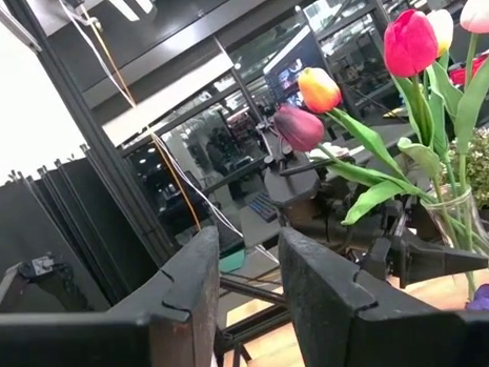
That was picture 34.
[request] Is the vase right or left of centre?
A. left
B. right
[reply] B
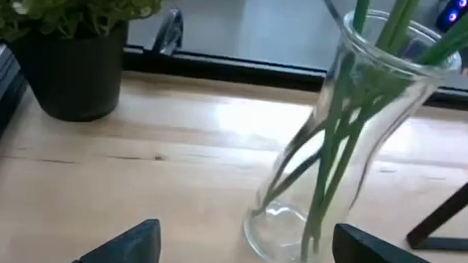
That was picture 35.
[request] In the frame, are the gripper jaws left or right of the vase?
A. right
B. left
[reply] B
